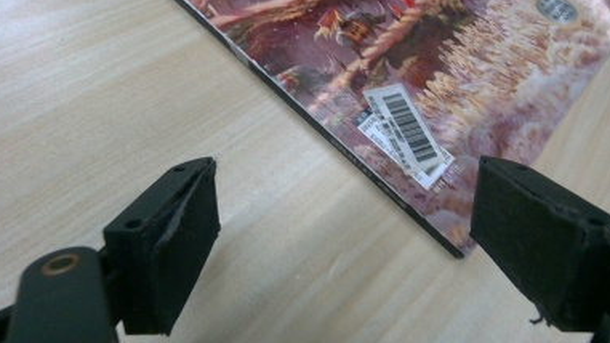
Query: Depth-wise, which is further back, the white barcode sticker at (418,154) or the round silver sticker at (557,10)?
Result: The round silver sticker is farther.
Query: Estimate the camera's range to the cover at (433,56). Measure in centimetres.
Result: Roughly 16.5 centimetres from the viewpoint.
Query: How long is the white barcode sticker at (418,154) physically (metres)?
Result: Somewhere around 0.039 metres.
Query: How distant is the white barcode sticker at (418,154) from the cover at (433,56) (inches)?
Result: Just about 2.2 inches.
